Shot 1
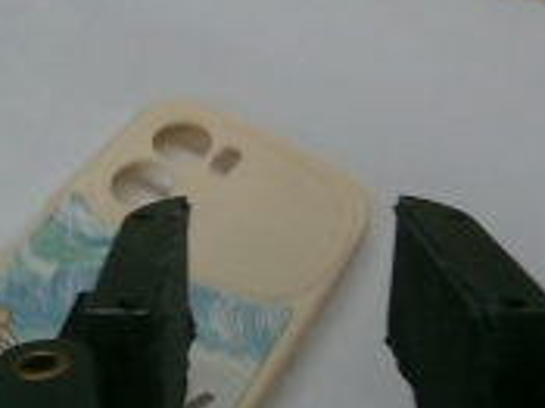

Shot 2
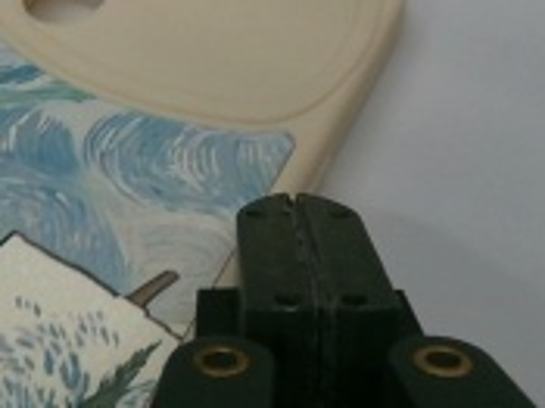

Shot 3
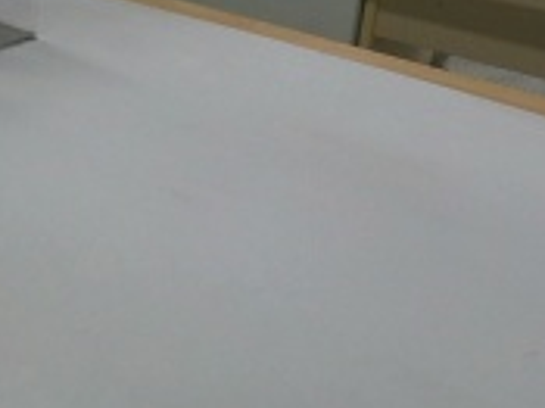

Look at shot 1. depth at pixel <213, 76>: 25 centimeters
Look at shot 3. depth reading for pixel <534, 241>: 29 centimeters
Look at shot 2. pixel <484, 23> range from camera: 14 centimeters
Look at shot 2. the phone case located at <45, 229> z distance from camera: 9 centimeters
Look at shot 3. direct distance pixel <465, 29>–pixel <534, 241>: 127 centimeters
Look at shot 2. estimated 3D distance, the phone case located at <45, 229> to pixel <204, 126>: 3 centimeters
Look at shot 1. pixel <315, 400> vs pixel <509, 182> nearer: Pixel <315, 400>
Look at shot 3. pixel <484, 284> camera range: 26 centimeters
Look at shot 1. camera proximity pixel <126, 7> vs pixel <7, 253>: Pixel <7, 253>
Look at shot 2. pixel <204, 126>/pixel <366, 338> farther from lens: Pixel <204, 126>
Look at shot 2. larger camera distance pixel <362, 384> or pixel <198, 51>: Pixel <198, 51>
